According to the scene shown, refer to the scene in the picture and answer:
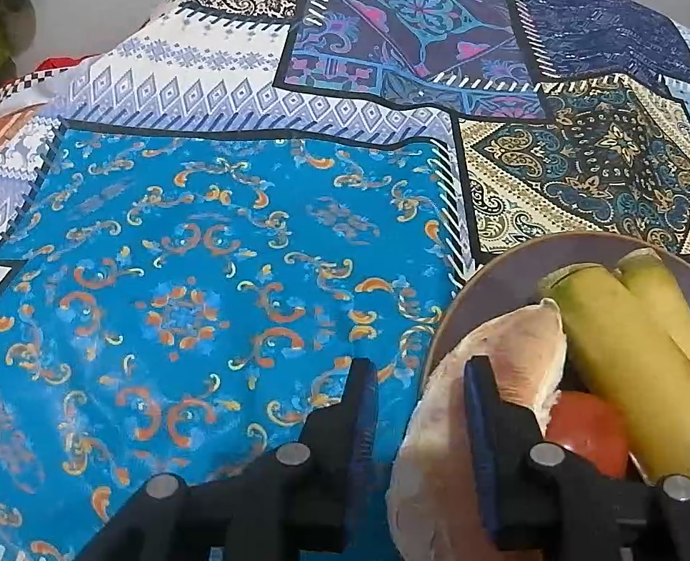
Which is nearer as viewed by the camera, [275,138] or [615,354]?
[615,354]

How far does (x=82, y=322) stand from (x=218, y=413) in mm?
66

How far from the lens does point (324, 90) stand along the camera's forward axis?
0.27 metres

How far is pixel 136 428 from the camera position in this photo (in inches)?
5.62

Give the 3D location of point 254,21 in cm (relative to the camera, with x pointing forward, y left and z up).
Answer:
(28.5, 7.6, 19.0)

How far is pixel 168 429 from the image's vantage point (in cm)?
14.6

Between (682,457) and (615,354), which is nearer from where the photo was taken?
(682,457)

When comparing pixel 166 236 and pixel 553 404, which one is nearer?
pixel 553 404

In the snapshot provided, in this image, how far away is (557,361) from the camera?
4.43 inches

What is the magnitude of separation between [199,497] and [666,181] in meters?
0.33

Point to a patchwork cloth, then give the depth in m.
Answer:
(196, 257), 0.190 m

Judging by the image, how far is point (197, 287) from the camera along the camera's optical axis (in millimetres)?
180

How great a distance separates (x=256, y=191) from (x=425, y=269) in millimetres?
98

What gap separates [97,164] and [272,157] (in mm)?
109

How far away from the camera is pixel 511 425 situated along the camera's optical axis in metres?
0.09

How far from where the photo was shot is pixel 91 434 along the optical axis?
0.14 meters

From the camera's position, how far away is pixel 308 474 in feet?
0.25

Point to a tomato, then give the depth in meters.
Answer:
(589, 432), 0.111 meters

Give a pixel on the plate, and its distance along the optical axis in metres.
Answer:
(496, 264), 0.177 metres

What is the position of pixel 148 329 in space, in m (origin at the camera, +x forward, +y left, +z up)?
(0.162, 0.079, -0.020)
